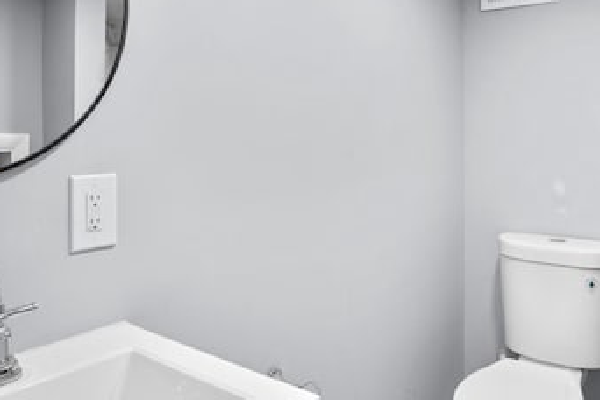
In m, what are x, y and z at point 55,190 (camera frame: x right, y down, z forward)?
(-0.48, -0.02, 1.18)

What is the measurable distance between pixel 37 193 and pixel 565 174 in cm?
191

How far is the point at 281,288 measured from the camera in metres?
1.69

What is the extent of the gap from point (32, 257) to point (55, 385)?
0.82 feet

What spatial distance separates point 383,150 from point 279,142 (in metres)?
0.54

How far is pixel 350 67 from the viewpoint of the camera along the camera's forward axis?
1.87 meters

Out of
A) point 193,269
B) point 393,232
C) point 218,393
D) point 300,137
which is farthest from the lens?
point 393,232

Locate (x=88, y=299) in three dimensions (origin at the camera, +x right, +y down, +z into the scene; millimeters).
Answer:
(-435, 202, 1244)

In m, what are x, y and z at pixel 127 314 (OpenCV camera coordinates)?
(-0.38, 0.25, 1.32)

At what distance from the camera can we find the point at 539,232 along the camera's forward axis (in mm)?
2320

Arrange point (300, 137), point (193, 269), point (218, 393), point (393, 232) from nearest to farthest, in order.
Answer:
point (218, 393) → point (193, 269) → point (300, 137) → point (393, 232)

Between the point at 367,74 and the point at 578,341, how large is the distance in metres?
1.23

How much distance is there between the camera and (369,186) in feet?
6.53

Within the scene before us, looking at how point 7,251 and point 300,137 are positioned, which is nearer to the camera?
point 7,251

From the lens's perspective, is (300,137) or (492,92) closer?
(300,137)

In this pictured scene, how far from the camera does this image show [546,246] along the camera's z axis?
2.12 m

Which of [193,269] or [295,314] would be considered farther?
[295,314]

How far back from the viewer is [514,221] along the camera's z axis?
2388mm

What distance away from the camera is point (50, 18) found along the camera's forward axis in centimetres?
115

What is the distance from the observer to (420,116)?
222 cm

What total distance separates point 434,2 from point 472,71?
375 mm

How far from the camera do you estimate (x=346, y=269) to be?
1914 millimetres

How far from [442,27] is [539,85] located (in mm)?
465
